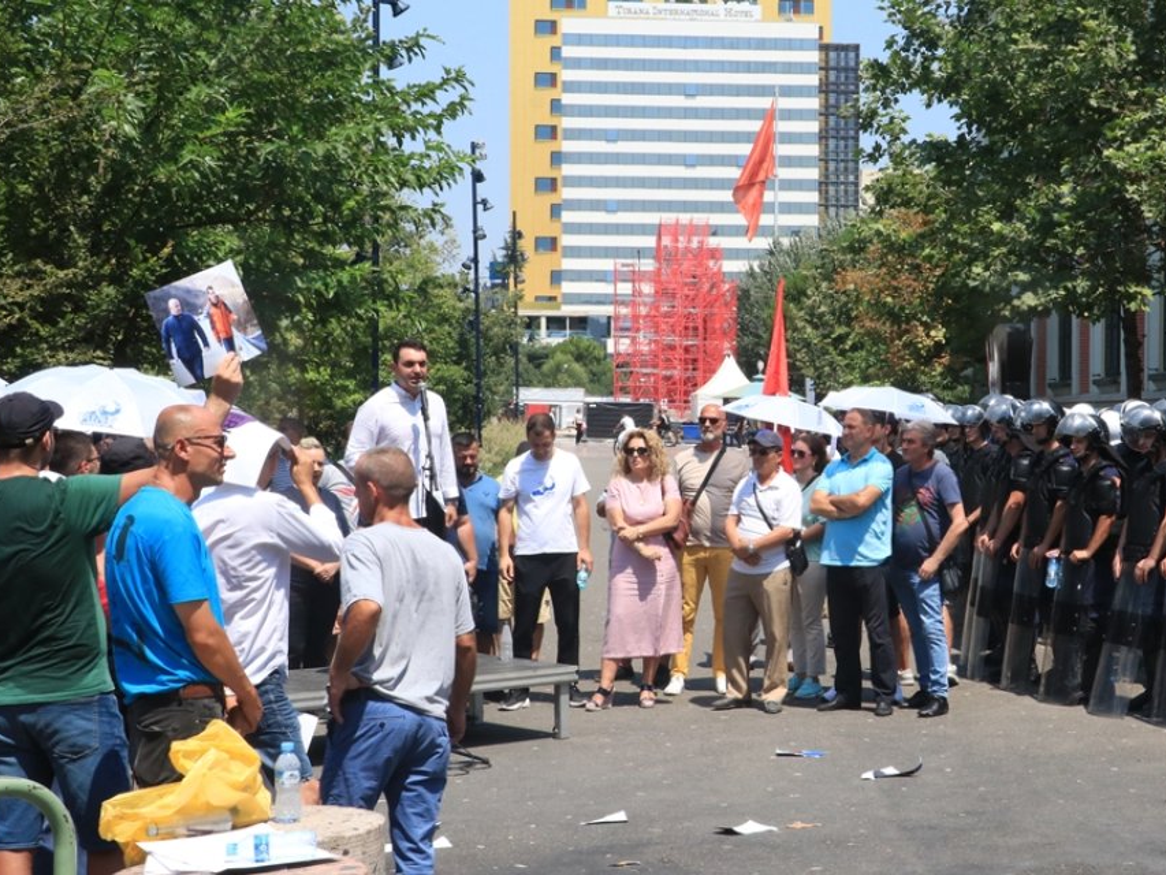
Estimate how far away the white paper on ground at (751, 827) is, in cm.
870.3
